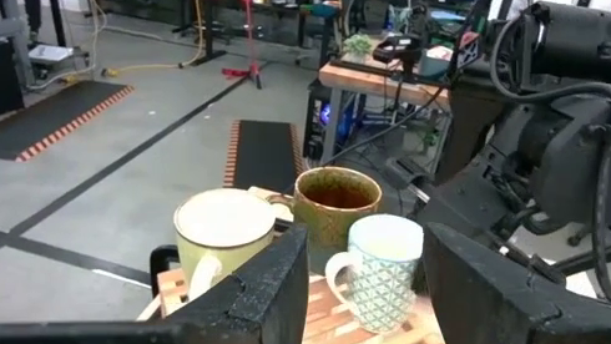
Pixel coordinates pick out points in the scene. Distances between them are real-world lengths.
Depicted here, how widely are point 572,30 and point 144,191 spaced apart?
2491 millimetres

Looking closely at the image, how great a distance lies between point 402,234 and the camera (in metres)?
0.403

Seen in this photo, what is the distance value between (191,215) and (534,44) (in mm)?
336

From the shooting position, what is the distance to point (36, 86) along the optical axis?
3673mm

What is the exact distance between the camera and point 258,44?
5416mm

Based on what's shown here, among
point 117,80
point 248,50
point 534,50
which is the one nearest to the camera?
point 534,50

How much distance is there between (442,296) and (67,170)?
2.953m

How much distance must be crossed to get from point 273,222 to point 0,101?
12.036 feet

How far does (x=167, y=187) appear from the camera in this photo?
254.9 cm

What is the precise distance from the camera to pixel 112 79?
13.807 ft

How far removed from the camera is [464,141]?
57.0 cm

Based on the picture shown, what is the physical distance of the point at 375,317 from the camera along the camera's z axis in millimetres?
411

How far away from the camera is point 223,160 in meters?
2.937

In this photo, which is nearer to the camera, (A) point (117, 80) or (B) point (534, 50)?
(B) point (534, 50)

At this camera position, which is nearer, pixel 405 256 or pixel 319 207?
pixel 405 256

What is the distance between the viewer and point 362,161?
2488mm

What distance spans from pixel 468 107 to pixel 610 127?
0.311 meters

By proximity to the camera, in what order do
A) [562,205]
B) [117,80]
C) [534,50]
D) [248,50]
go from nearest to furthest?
[562,205] < [534,50] < [117,80] < [248,50]

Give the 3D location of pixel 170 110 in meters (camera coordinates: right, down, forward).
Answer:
(-1.187, -0.544, 3.629)

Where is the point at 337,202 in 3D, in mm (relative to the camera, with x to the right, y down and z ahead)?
(41, 39, 512)

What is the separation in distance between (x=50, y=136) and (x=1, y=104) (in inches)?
23.95

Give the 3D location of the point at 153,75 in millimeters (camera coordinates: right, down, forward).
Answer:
(-1617, -1036, 4415)

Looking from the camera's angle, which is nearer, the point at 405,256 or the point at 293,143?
the point at 405,256
